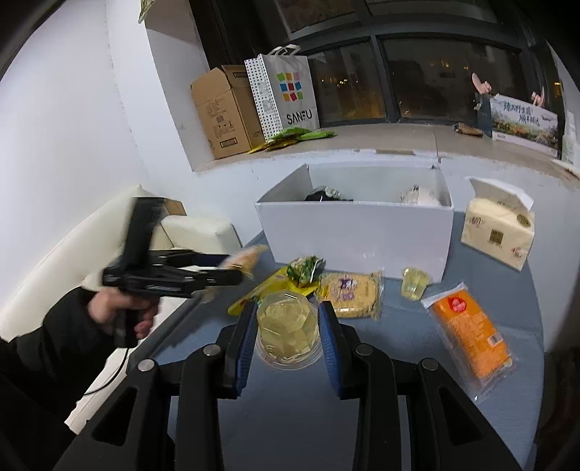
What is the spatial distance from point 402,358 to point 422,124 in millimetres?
908

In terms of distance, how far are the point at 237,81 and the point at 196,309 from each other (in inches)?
32.84

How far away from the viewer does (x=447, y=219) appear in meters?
0.208

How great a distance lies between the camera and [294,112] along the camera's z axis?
83.6 cm

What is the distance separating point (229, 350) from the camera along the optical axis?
7.5 cm

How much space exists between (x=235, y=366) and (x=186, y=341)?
29.0 centimetres

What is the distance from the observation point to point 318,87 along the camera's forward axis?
879mm

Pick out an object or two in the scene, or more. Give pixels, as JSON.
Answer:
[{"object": "clear jelly cup", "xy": [288, 332]}]

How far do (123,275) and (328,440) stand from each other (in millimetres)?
266

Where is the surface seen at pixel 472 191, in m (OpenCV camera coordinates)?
(0.401, -0.128, 0.343)

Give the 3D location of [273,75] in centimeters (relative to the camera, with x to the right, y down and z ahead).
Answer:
(-5.0, -70.7, 69.0)

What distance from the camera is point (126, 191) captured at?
1.033 meters

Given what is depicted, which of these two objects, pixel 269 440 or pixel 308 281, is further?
pixel 308 281

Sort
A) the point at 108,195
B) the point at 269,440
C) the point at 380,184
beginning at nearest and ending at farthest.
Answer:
the point at 269,440 < the point at 380,184 < the point at 108,195

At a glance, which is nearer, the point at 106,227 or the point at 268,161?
the point at 268,161

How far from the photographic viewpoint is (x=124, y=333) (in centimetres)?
21.2

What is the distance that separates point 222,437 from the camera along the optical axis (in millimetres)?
174

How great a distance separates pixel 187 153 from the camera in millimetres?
845
